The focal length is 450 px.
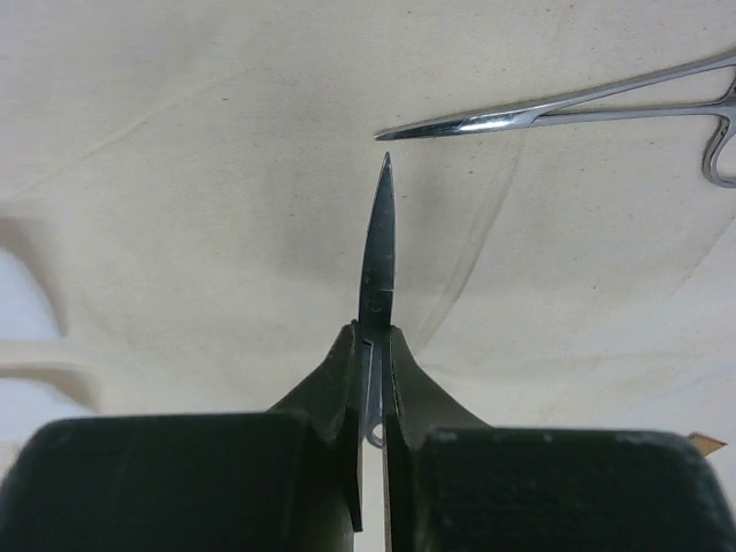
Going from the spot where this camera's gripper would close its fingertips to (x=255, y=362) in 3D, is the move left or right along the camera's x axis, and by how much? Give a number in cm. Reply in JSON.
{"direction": "left", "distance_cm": 4.9}

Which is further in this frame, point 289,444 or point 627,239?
point 627,239

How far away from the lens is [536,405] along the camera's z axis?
0.213 metres

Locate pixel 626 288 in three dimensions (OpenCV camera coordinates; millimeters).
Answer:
(93, 2, 168)

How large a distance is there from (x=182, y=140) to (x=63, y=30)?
0.035m

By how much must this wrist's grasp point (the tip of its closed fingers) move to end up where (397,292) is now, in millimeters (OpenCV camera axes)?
(9, -14, 16)

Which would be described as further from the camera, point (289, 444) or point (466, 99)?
point (466, 99)

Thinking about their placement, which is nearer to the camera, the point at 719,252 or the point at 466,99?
the point at 466,99

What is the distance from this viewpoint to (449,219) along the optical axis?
0.146 meters

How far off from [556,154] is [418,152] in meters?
0.041

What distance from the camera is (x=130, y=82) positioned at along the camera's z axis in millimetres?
117

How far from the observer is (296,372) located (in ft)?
0.631

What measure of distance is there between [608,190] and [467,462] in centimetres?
13.5

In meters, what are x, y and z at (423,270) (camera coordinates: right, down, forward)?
(0.016, -0.004, 0.160)

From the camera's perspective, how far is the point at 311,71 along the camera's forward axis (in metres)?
0.117

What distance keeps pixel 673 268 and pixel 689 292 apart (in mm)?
16

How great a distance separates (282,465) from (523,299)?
150 millimetres

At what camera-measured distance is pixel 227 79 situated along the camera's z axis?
0.384ft

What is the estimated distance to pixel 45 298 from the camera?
16.0 centimetres

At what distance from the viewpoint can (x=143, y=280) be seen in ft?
0.518

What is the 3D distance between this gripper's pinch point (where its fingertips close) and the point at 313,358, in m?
0.047

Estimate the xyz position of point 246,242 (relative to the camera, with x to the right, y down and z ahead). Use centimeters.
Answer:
(-4.3, -1.4, 14.9)

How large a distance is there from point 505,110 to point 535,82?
10mm

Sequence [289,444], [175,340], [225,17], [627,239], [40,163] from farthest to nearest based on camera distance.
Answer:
1. [175,340]
2. [627,239]
3. [40,163]
4. [225,17]
5. [289,444]

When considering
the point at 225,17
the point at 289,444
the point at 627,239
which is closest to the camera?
the point at 289,444

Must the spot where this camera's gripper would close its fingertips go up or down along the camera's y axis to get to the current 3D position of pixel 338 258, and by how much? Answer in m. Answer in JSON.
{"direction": "up", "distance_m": 0.026}

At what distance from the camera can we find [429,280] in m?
0.162
